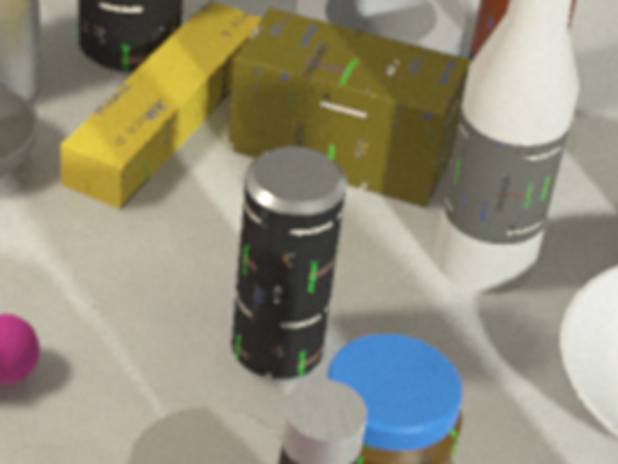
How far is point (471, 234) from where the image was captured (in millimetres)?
974

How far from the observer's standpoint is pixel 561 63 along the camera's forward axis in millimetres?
904

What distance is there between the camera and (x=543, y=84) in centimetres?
90.4

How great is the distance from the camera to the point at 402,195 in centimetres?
105.2

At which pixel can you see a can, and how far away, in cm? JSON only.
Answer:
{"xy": [287, 262], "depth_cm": 86.5}

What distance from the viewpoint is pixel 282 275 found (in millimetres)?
872

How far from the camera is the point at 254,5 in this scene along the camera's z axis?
1.206 meters

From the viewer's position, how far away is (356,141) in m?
1.038
